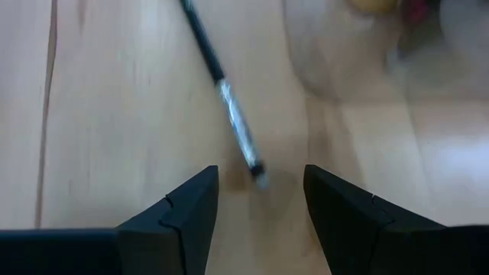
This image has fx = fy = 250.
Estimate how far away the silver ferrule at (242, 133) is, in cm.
12.0
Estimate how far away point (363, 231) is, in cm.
6.5
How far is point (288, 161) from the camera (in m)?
0.117
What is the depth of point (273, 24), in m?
0.133
